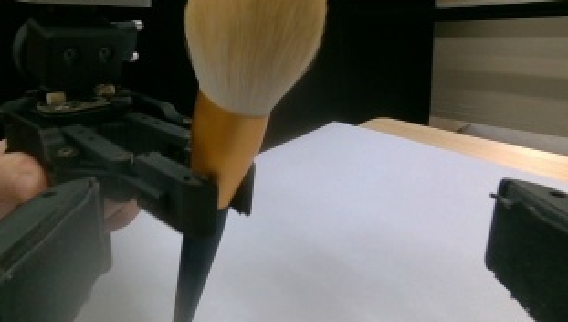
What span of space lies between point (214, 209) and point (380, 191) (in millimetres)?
325

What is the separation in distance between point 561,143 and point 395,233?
54.11 inches

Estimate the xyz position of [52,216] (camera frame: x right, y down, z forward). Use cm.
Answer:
(-4.2, 1.0, 6.8)

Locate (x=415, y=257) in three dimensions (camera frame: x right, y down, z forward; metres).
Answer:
(0.109, 0.080, 0.336)

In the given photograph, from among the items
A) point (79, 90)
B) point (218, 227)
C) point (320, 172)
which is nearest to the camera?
point (218, 227)

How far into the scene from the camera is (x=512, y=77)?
4.817 ft

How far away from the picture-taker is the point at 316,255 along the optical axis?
357 mm

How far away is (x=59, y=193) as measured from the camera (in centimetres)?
7.6

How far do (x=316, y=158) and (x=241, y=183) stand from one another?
1.272 feet

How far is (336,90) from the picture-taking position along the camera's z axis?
1.500 m

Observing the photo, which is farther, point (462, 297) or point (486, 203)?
point (486, 203)

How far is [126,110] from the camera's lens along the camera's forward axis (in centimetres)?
20.8

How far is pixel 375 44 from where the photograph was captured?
137.3 cm

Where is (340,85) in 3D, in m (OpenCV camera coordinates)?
(0.209, -0.284, 1.504)

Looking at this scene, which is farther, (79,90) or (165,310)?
(165,310)

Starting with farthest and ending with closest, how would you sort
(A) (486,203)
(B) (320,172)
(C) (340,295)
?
(B) (320,172)
(A) (486,203)
(C) (340,295)

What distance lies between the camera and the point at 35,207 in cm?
7.1

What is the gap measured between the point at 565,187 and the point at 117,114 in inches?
16.11

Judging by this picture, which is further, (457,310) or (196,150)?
(457,310)

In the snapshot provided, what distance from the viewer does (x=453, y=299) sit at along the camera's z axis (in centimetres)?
29.0

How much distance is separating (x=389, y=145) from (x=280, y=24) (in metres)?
0.468

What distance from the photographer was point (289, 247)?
372mm

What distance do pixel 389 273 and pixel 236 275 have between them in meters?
0.129
